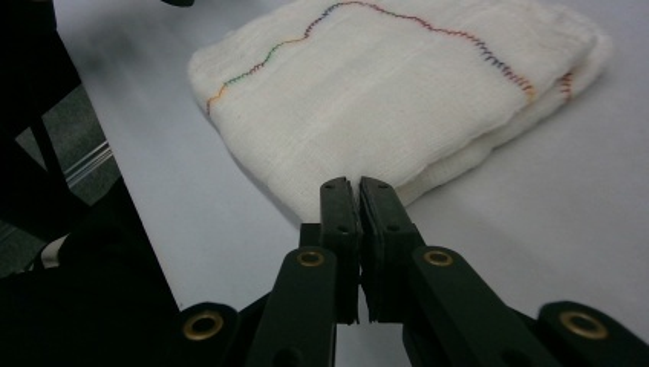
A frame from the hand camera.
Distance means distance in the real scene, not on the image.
measured distance the spot at pixel x=441, y=272 to the spot at pixel x=415, y=285	6 millimeters.
measured distance the spot at pixel x=205, y=141 to the spot at pixel x=91, y=178	1186 millimeters.
measured distance the spot at pixel x=192, y=259 to the spot at pixel x=423, y=45	140 millimeters.
more distant: the spot at pixel x=270, y=45 or the spot at pixel x=423, y=45	The spot at pixel x=270, y=45.
